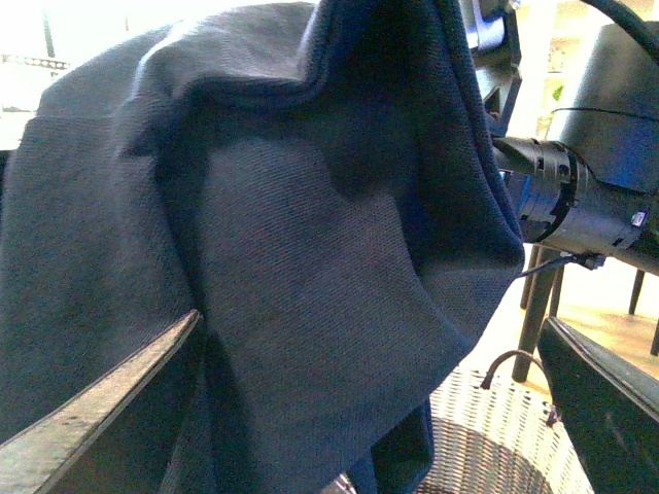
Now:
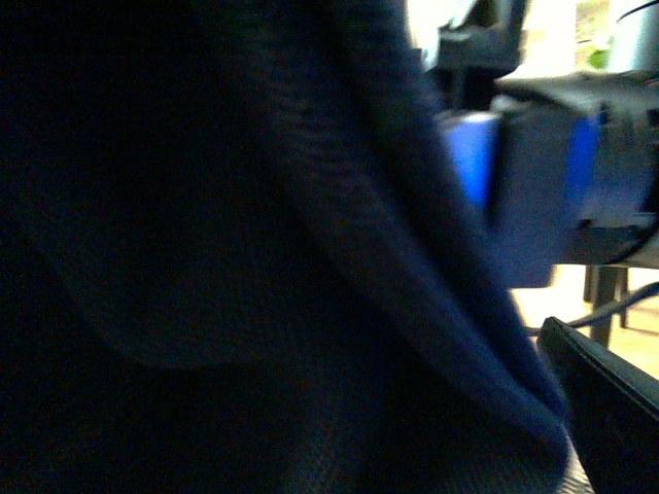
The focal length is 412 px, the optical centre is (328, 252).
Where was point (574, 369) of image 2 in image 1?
on the gripper
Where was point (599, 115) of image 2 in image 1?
[538, 164]
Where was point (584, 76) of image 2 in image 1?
[534, 141]
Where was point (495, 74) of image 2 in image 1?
[491, 136]
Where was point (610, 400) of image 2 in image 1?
on the gripper
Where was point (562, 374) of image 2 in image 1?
on the gripper
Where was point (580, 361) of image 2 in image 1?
on the gripper
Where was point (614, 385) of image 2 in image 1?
on the gripper
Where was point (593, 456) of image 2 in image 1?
on the gripper
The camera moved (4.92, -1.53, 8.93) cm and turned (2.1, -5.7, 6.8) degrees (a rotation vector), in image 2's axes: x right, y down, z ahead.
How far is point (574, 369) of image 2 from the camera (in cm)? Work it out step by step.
Same point in image 1: it moves with the camera, so can't triangulate
Estimated depth ~ 8.4 cm
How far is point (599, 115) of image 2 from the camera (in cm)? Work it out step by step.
Same point in image 1: (538, 164)
Lens distortion: small
Without the rotation = (538, 164) rotated by (-2.1, 5.7, -6.8) degrees = (578, 147)
Parallax in y = 147 - 115 = 32 px
Pixels from centre = 147 - 252 = -105 px
Depth = (focal length * move down - pixels from centre * move ahead) / parallax = (412 * (-1.53) - (-105) * 8.93) / 32 = (-630.36 - (-937.65)) / 32 = 307.29 / 32 = 9.6 cm
